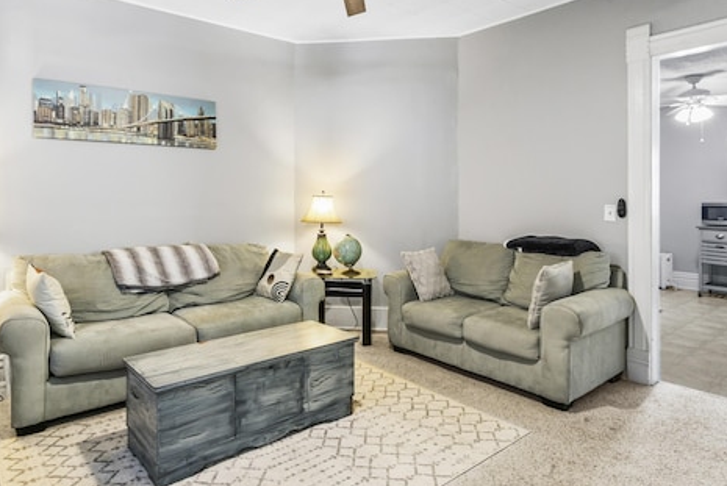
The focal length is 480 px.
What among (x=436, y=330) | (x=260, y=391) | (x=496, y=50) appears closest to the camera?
(x=260, y=391)

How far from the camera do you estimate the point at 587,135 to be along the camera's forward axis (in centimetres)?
377

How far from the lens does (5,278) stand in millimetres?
3014

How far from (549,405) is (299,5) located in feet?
11.0

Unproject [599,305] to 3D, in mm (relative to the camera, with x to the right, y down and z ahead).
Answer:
(1421, 383, 3102)

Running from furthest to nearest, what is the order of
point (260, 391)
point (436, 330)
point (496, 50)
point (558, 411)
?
point (496, 50) → point (436, 330) → point (558, 411) → point (260, 391)

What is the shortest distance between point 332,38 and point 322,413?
3.44 metres

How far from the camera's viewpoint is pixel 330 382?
2659 millimetres

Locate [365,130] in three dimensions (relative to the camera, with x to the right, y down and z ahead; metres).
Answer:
(0.00, -1.08, 4.63)

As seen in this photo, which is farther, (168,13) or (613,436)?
(168,13)

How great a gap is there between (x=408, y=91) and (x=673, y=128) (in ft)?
15.4

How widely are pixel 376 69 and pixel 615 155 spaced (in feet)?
7.15

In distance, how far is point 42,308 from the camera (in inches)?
98.6

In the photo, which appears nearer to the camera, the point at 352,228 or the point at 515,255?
the point at 515,255

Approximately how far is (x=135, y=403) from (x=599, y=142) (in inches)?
138

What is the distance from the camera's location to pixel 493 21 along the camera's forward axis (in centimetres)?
419

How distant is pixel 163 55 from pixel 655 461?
13.6 ft

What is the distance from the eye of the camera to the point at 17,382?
2314mm

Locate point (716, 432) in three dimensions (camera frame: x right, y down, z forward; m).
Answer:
(1.87, 1.01, 2.78)

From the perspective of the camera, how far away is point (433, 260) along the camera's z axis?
3990 millimetres

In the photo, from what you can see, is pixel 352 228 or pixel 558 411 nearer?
pixel 558 411

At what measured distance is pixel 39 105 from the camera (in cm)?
314

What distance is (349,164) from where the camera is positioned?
15.3 ft
